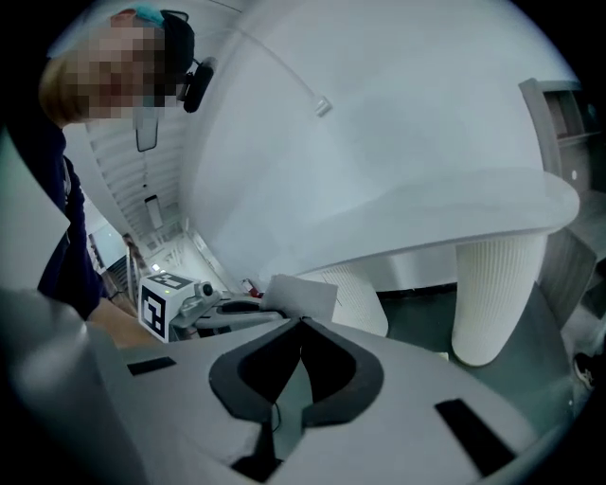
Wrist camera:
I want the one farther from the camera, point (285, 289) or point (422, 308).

point (422, 308)

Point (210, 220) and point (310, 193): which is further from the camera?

point (210, 220)

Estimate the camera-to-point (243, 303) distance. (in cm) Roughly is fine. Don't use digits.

nineteen centimetres

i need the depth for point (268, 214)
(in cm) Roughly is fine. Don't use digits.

one hundred seventeen centimetres

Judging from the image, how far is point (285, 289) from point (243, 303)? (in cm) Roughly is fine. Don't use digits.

seven centimetres

